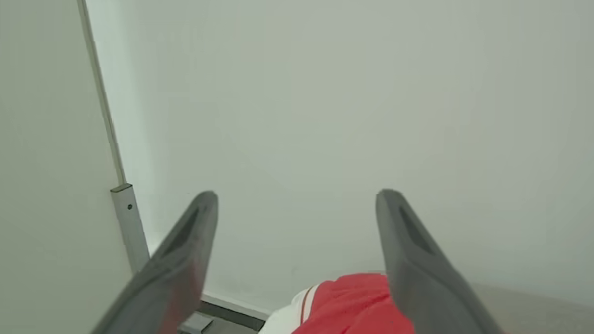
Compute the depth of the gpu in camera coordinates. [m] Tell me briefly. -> No gpu in view, so I can't say.
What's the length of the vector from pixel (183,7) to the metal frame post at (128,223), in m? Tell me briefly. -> Close to 0.464 meters.
